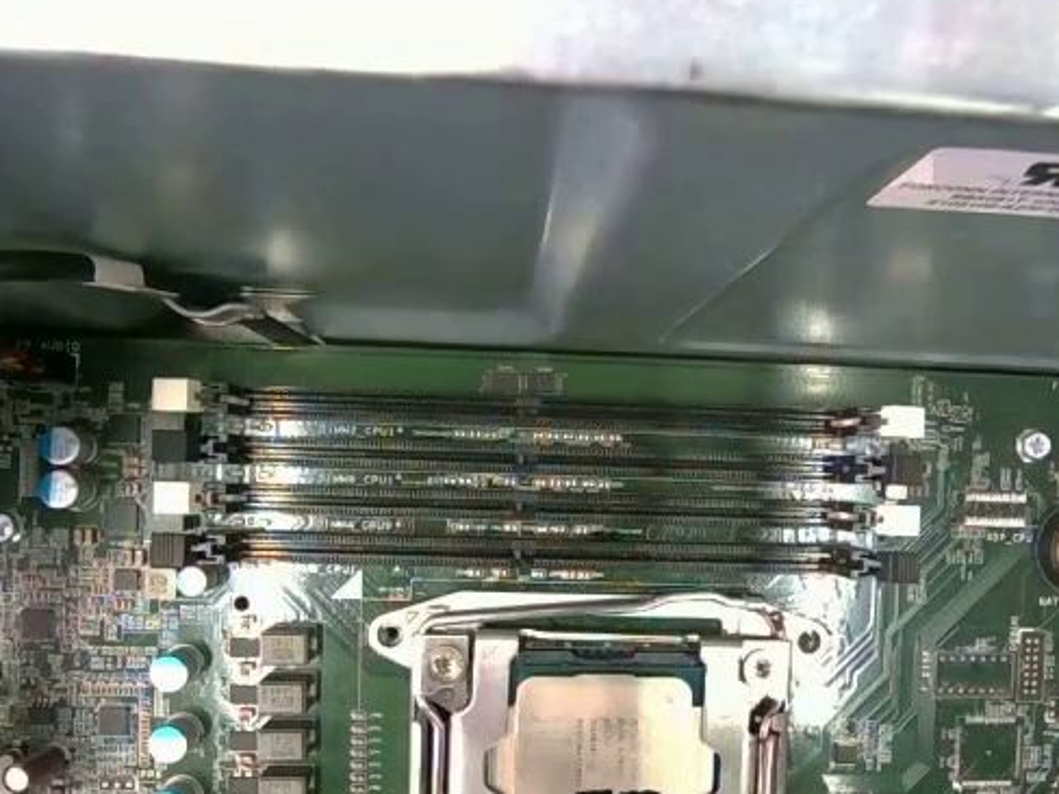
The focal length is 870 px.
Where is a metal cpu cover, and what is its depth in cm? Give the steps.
Position in the image: (662, 695)
Edge pixels: (410, 745), (783, 749)
Span in pixels = √((783 - 410)² + (749 - 745)²) = 373 px
Actual span ≈ 8.2 cm
Distance = focal length · actual span / span in pixels = 870 · 8.2 / 373 = 19.1 cm
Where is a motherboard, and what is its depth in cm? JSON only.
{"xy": [209, 586], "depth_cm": 18.4}
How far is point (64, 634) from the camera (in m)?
0.183
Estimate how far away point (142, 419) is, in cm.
18.4
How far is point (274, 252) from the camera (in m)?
0.132
